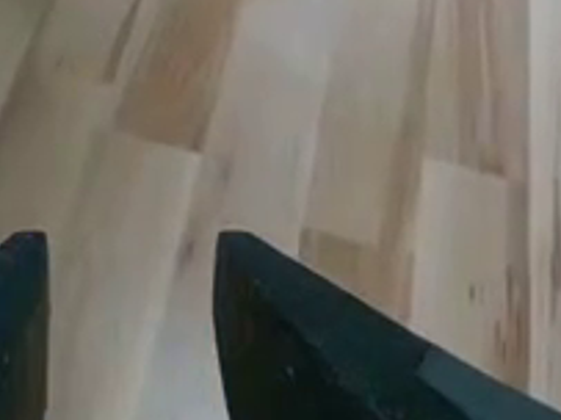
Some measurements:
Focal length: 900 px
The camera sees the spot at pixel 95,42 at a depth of 38.0 centimeters.
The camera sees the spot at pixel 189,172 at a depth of 36.0 centimeters.
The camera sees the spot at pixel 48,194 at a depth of 33.8 centimeters.
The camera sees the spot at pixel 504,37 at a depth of 44.2 centimeters.
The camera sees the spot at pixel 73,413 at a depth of 30.1 centimeters.
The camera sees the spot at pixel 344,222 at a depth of 36.8 centimeters.
